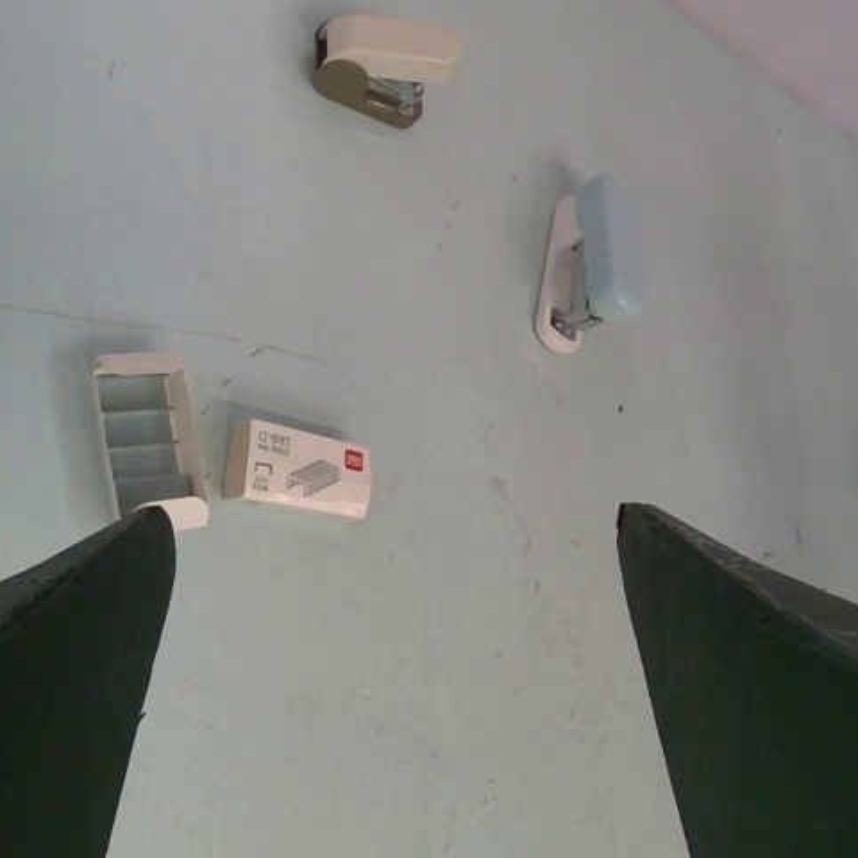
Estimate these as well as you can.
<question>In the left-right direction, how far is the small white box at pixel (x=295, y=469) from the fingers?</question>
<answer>From here, 3.9 cm left.</answer>
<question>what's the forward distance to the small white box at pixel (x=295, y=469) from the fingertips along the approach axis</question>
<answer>Approx. 9.4 cm.</answer>
